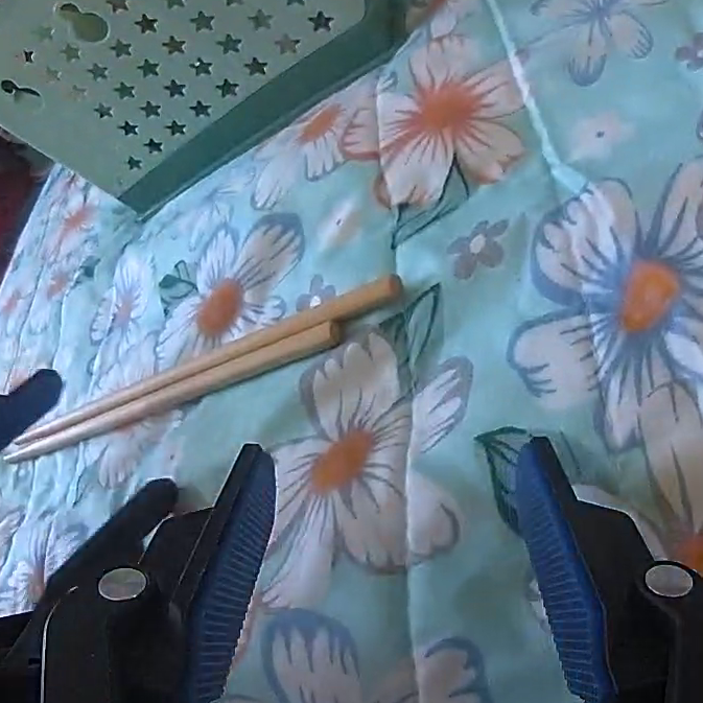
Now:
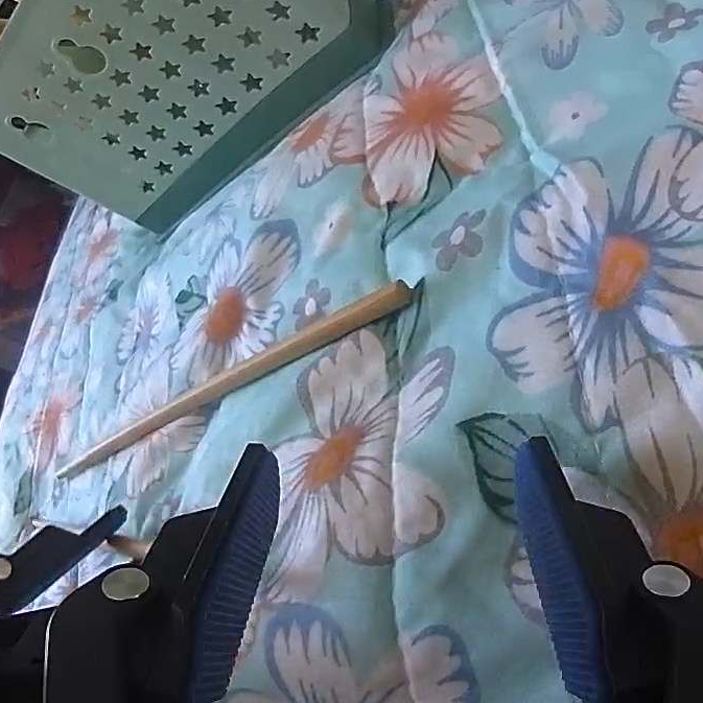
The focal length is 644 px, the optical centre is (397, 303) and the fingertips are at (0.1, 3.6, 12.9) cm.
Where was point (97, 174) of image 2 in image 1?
[84, 147]
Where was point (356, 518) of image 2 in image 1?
[367, 526]
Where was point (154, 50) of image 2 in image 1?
[159, 24]
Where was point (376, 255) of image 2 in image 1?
[385, 256]
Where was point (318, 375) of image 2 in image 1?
[323, 377]
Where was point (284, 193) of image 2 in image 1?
[290, 185]
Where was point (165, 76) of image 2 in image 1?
[168, 52]
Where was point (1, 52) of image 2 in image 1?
out of view
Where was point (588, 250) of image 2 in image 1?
[614, 271]
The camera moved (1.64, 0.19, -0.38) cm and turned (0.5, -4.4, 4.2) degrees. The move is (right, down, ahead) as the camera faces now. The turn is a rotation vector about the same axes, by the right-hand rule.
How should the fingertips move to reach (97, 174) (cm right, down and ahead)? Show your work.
Match in image 1: (84, 147)
Lens distortion: too large to triangulate
Depth by eye ~ 30.2 cm
Right of the camera ~ -15.5 cm
Down from the camera ~ -6.7 cm
Offset = (right, down, depth) - fingertips = (-15.5, -6.7, 30.2) - (0.1, 3.6, 12.9) = (-15.6, -10.3, 17.3) cm
Between the fingers? no
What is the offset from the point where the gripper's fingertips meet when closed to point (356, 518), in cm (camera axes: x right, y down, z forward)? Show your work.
Match in image 1: (367, 526)
Lens distortion: small
Corrected for the turn = (367, 526) rotated by (-0.5, 4.4, -4.2) degrees = (433, 532)
Shift in x = 433 - 356 = 77 px
Pixels from centre = 433 - 397 = 36 px
Depth = (focal length * move right - pixels from centre * move ahead) / shift = (644 * 1.64 - 36 * (-0.38)) / 77 = (1056.16 - (-13.68)) / 77 = 1069.84 / 77 = 13.9 cm
Right of the camera ~ -0.9 cm
Down from the camera ~ 4.8 cm
Offset = (right, down, depth) - fingertips = (-0.9, 4.8, 13.9) - (0.1, 3.6, 12.9) = (-1.0, 1.2, 1.0) cm
Between the fingers? maybe
